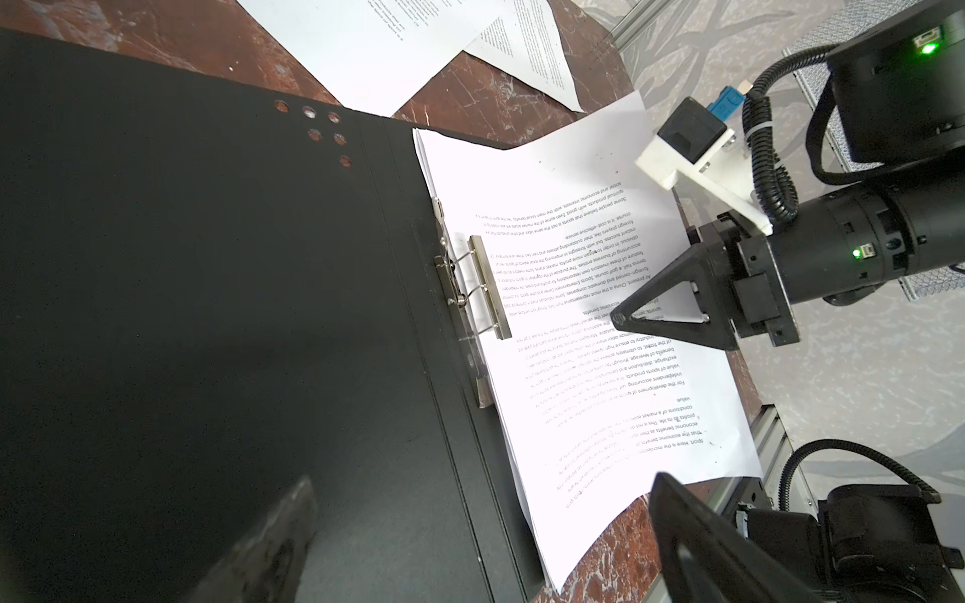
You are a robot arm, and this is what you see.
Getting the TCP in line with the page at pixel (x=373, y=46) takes 3.1in to the left and 5.3in up.
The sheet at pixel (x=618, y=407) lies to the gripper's right.
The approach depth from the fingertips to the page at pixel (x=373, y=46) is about 9.9in.
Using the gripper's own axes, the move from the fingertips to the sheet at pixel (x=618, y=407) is 4.7in to the right, 4.8in down and 6.3in forward.
